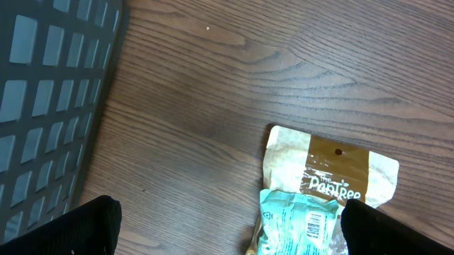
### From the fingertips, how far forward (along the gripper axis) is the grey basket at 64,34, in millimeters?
94mm.

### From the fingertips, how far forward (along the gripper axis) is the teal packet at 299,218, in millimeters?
101mm.

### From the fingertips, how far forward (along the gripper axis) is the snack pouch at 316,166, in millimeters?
130mm.

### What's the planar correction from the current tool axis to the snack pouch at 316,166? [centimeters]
9.4cm to the right; 7.2cm down.

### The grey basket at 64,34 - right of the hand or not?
No.

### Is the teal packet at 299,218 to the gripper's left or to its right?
Right.

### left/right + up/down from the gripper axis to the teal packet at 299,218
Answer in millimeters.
74mm to the right; 115mm down.

